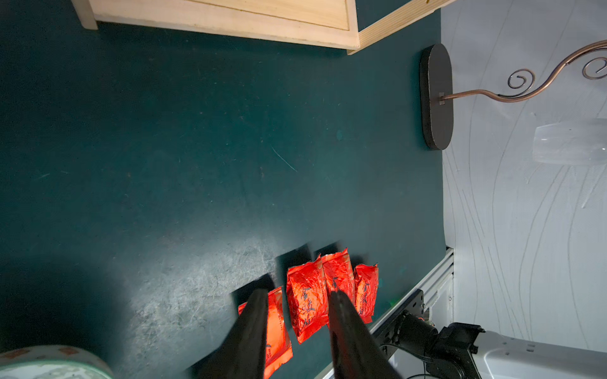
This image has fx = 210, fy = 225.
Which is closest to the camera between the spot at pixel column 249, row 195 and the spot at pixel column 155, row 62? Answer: spot at pixel column 155, row 62
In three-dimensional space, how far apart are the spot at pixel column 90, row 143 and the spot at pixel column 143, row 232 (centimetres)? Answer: 7.6
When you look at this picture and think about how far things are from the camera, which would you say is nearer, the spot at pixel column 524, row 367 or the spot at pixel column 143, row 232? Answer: spot at pixel column 143, row 232
